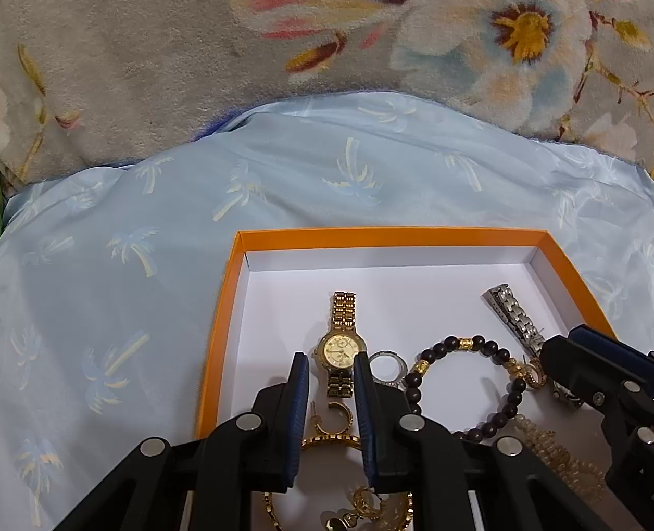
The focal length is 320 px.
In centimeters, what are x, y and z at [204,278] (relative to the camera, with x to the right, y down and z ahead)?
(-7.2, 0.7, 18.0)

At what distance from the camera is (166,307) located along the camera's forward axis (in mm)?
165

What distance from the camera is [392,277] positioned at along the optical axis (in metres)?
0.189

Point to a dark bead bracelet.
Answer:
[465, 382]

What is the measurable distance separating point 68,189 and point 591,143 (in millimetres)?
612

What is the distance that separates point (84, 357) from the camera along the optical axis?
5.39 inches

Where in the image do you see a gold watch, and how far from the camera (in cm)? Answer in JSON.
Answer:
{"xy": [341, 343], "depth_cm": 14.5}

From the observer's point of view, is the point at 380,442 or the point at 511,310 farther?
the point at 511,310

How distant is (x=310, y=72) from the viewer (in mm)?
247

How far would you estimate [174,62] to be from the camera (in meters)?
0.219

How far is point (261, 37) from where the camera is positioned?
0.216 m

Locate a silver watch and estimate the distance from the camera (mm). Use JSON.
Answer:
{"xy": [517, 315], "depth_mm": 161}

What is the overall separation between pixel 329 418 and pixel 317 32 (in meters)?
0.276

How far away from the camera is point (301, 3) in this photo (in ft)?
0.633

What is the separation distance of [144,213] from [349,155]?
0.529 ft

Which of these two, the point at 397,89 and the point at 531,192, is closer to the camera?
the point at 531,192

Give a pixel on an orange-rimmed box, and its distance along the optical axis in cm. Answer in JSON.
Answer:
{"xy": [382, 237], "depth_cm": 18.2}

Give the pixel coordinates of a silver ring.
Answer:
(386, 364)

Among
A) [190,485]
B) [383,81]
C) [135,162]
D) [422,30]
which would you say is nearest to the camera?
[190,485]

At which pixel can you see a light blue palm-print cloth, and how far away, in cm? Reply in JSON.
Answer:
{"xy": [121, 278], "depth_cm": 17.5}

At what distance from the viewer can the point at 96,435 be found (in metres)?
0.109

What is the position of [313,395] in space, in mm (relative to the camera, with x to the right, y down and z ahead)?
(-6, 59, 138)

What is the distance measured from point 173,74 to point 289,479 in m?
0.307
